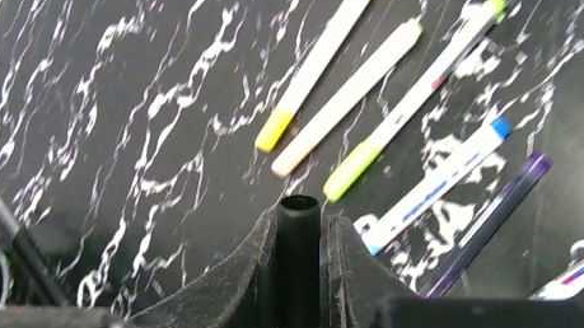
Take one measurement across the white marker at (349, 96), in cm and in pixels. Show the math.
Real size: about 12.5 cm
Edge pixels: (276, 174), (418, 23)
Size in pixels = sqrt((418 - 276)^2 + (174 - 23)^2) = 207 px
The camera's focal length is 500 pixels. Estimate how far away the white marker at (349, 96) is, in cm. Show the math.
Depth = focal length * real size / size in pixels = 500 * 12.5 / 207 = 30.2 cm
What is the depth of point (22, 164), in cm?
50.9
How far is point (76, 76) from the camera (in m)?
0.474
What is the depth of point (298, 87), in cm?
31.6
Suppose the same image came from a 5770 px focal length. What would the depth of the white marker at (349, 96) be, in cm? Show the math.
Depth = focal length * real size / size in pixels = 5770 * 12.5 / 207 = 348.4 cm
